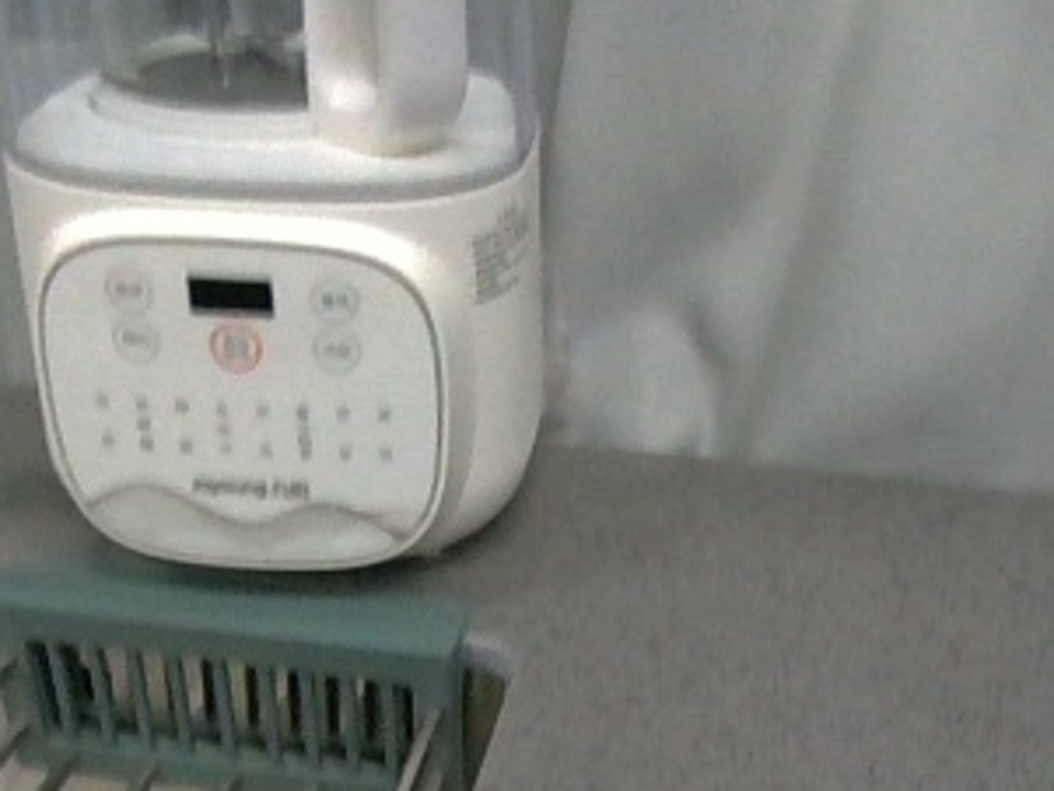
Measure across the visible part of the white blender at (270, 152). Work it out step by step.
Real span ≈ 19.5 cm
Opposite edges: (7, 163), (539, 141)
Span in pixels = √((539 - 7)² + (163 - 141)²) = 532 px
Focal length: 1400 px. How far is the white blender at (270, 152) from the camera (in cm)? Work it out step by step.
Distance = focal length · real span / span in pixels = 1400 · 19.5 / 532 = 51.3 cm
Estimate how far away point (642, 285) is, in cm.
70.7
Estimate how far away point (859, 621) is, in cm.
58.6
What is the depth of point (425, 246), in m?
0.499
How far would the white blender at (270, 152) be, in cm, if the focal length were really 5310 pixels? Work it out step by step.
Distance = focal length · real span / span in pixels = 5310 · 19.5 / 532 = 194.6 cm
